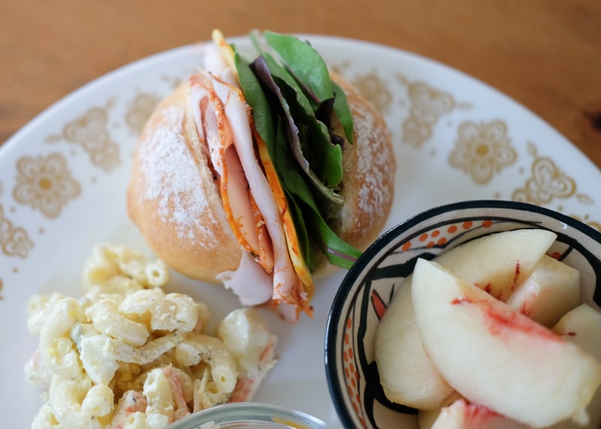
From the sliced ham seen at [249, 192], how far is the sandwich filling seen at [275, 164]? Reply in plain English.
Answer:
Straight-line distance, the sliced ham seen at [249, 192] to the sandwich filling seen at [275, 164]: 0.013 m.
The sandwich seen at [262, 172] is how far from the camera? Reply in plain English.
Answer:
The camera is separated from the sandwich seen at [262, 172] by 0.266 m.
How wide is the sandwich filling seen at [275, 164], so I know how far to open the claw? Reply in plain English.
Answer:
The sandwich filling seen at [275, 164] is roughly 0.045 m across.
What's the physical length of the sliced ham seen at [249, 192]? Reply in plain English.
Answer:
End to end, the sliced ham seen at [249, 192] spans about 0.090 m.
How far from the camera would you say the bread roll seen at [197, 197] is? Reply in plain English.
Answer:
The z-distance from the camera to the bread roll seen at [197, 197] is 0.268 m.
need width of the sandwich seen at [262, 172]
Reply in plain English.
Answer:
For the sandwich seen at [262, 172], the width is 0.083 m.
